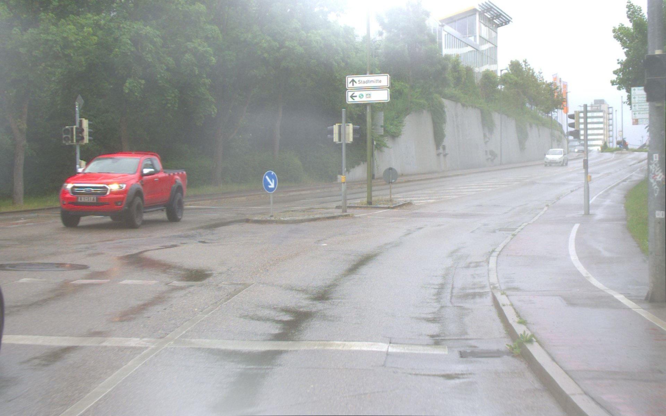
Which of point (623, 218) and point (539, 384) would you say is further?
point (623, 218)

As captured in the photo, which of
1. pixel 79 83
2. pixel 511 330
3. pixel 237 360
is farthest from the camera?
pixel 79 83

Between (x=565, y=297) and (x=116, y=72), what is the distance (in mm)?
33744

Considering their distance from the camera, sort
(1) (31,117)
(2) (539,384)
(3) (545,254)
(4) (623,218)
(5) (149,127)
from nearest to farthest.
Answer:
1. (2) (539,384)
2. (3) (545,254)
3. (4) (623,218)
4. (1) (31,117)
5. (5) (149,127)

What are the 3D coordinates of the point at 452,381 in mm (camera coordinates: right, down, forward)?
(976, 1420, 9562)

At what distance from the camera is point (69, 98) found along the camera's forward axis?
154 feet

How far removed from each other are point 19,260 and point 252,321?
9.23 meters

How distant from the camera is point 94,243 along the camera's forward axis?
25.7 meters

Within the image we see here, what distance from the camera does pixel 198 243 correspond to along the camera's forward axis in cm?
2677

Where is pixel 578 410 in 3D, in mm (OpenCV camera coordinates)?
(1595, 1323, 7655)

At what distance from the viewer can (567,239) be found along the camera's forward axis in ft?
86.9

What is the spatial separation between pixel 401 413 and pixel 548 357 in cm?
226

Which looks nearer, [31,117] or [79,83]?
[31,117]

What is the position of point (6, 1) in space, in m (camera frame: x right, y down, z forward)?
(-11.01, -6.82, 40.31)

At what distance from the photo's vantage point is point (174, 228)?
103 feet

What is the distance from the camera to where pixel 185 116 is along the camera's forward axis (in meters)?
47.7

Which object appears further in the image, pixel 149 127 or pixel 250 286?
pixel 149 127

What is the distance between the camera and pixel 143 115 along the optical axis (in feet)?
164

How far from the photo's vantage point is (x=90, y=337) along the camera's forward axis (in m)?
11.6

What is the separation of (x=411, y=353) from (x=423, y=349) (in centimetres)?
50

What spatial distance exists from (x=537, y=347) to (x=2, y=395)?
449cm

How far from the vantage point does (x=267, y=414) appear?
7.86 meters

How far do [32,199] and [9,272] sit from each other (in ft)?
79.9
